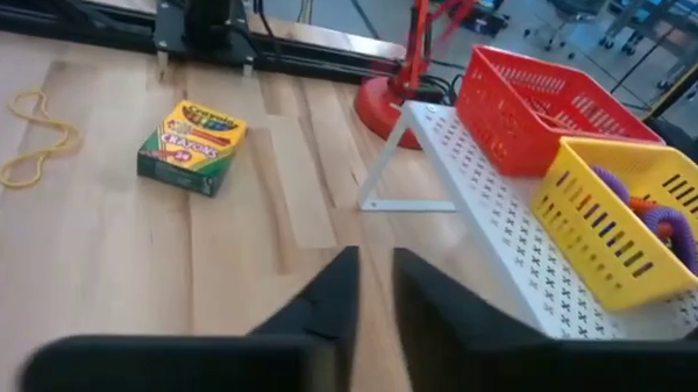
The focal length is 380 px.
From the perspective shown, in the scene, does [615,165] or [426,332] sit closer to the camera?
[426,332]

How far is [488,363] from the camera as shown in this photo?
1.96 inches

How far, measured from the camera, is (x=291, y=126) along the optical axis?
482 millimetres

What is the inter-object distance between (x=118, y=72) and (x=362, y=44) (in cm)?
42.5

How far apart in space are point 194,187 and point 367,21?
113.67 inches

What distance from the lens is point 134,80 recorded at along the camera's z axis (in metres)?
0.438

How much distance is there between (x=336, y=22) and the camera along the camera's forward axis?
8.949ft

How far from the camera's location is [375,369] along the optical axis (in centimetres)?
30.3

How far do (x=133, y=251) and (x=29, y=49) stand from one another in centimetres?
29.9

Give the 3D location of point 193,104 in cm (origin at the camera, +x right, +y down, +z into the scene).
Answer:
(-16.7, -9.9, 40.4)

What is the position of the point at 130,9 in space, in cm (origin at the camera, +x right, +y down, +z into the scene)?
(-29.5, -25.2, 50.4)

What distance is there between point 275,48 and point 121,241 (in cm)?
37.8

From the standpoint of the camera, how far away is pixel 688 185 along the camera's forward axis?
0.302 m

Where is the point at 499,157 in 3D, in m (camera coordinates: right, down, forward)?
(0.120, -0.030, 0.299)

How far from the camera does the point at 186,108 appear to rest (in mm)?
395

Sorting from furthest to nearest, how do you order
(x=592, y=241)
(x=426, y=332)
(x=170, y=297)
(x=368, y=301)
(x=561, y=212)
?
(x=368, y=301)
(x=170, y=297)
(x=561, y=212)
(x=592, y=241)
(x=426, y=332)

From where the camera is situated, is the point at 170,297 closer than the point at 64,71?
Yes

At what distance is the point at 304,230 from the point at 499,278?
19.8 centimetres

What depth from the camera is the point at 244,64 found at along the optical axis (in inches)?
20.12

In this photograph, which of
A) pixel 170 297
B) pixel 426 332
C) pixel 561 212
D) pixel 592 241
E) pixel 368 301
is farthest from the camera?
pixel 368 301

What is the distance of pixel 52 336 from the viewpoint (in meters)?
0.243

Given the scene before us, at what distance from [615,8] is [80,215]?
5.397m

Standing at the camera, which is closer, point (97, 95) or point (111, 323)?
point (111, 323)
